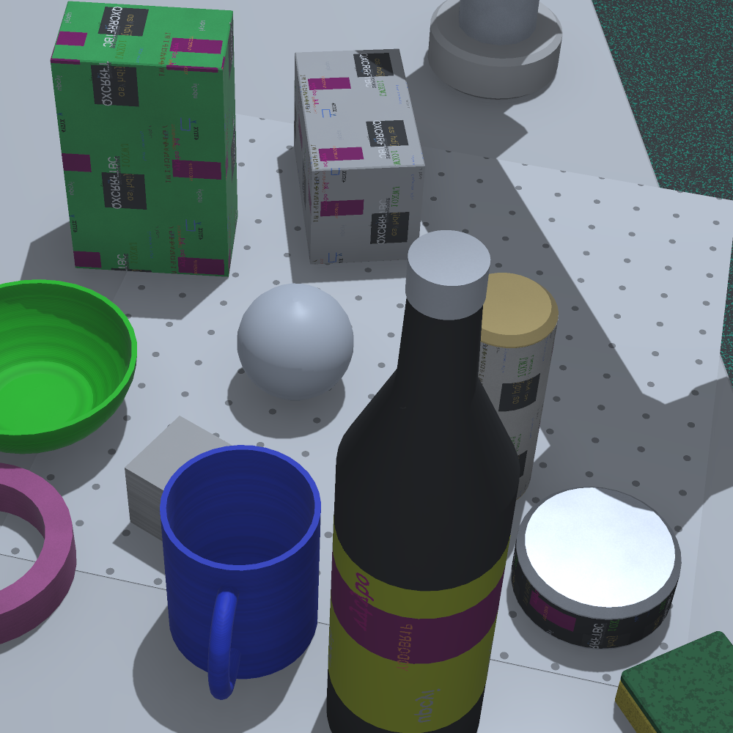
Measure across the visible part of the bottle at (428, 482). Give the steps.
True size: about 7.4 cm
Edges: (335, 479), (517, 486)
Size in the image = sqrt((517 - 335)^2 + (486 - 479)^2) = 182 px
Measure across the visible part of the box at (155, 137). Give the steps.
True size: about 10.4 cm
Edges: (60, 140), (235, 136)
Size in the image = sqrt((235 - 60)^2 + (140 - 136)^2) = 175 px
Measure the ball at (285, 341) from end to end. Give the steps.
True size: about 6.5 cm
Edges: (237, 341), (353, 341)
Size in the image = 353 - 237 = 116 px
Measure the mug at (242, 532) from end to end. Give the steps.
True size: about 11.7 cm
Edges: (235, 445), (254, 677)
Size in the image = sqrt((254 - 235)^2 + (677 - 445)^2) = 233 px
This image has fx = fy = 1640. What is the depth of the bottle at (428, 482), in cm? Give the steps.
Distance from the camera = focal length * true size / size in the image = 1640 * 7.4 / 182 = 66.7 cm
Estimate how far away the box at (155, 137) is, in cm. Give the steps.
Distance from the camera = focal length * true size / size in the image = 1640 * 10.4 / 175 = 97.5 cm
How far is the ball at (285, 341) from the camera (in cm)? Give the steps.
Distance from the camera = focal length * true size / size in the image = 1640 * 6.5 / 116 = 91.9 cm
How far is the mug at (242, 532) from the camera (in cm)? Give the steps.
Distance from the camera = focal length * true size / size in the image = 1640 * 11.7 / 233 = 82.4 cm
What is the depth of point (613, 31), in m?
2.627
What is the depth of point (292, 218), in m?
1.060
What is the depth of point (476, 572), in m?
0.677
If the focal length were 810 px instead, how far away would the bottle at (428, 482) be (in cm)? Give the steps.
Distance from the camera = focal length * true size / size in the image = 810 * 7.4 / 182 = 32.9 cm
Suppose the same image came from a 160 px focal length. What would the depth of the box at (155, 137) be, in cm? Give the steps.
Distance from the camera = focal length * true size / size in the image = 160 * 10.4 / 175 = 9.5 cm
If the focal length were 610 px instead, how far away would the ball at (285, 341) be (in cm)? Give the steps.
Distance from the camera = focal length * true size / size in the image = 610 * 6.5 / 116 = 34.2 cm
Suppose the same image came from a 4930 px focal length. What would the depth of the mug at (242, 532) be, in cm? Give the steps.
Distance from the camera = focal length * true size / size in the image = 4930 * 11.7 / 233 = 247.6 cm
